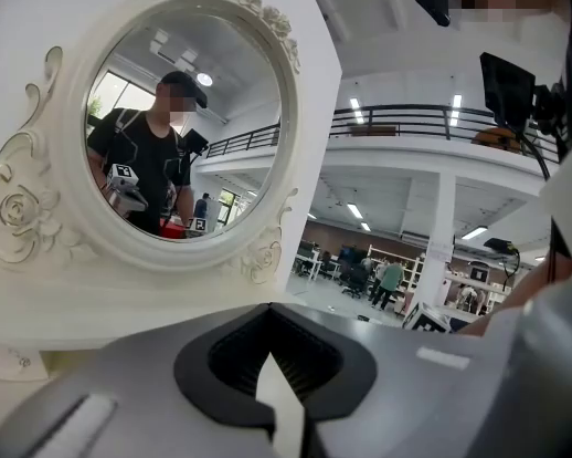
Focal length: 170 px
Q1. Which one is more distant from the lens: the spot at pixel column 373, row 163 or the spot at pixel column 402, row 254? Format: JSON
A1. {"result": "spot at pixel column 402, row 254"}

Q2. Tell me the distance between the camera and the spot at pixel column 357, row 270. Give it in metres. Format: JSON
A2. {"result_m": 5.37}

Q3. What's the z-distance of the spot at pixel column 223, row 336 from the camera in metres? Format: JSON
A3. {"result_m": 0.07}

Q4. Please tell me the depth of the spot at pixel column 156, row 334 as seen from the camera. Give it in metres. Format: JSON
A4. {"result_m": 0.06}

